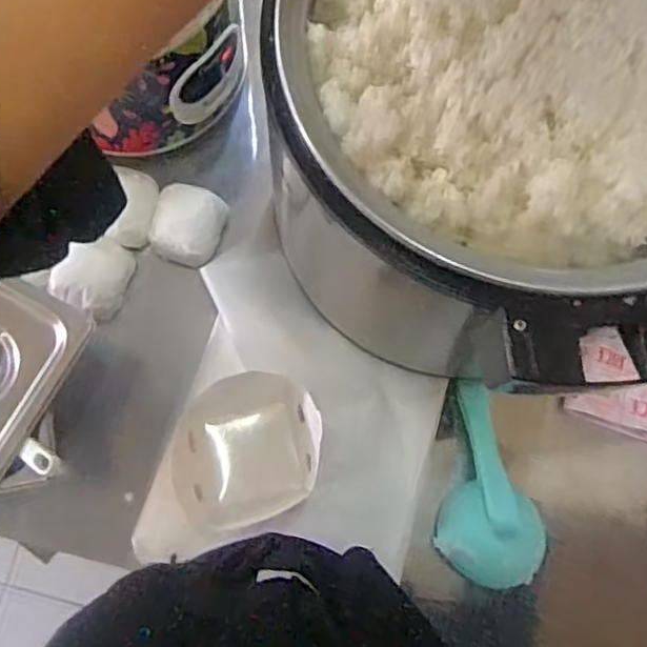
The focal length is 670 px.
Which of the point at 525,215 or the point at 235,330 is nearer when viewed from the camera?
the point at 525,215

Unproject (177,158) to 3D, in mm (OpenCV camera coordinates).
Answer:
(-168, -189, 753)

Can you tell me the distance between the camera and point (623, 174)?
404 mm

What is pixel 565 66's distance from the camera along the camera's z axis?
41.5 cm

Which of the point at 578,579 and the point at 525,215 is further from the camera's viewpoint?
the point at 578,579

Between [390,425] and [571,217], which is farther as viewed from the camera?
[390,425]

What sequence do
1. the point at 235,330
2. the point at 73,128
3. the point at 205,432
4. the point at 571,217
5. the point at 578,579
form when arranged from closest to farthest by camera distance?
the point at 73,128
the point at 571,217
the point at 205,432
the point at 235,330
the point at 578,579

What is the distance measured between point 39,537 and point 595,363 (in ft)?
1.982

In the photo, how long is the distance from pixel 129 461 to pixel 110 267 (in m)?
0.225

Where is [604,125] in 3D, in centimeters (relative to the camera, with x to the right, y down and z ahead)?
(16.8, -11.9, 40.7)

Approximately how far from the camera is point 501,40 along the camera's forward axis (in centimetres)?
42.1

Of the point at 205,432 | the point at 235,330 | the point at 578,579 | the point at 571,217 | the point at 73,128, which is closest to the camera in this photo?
the point at 73,128

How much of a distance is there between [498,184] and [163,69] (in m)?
0.332

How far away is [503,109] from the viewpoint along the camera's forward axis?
0.408m

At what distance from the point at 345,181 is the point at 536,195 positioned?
115 mm

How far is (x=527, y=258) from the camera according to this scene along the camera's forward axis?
430mm

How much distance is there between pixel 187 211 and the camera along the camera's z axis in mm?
686

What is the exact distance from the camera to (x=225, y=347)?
0.689 metres

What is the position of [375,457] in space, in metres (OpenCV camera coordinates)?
(0.052, 0.136, 0.692)

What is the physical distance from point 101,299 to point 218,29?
286mm

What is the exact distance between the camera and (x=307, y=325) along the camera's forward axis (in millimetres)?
695

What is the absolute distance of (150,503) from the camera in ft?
2.168

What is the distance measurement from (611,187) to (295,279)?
34.8 cm
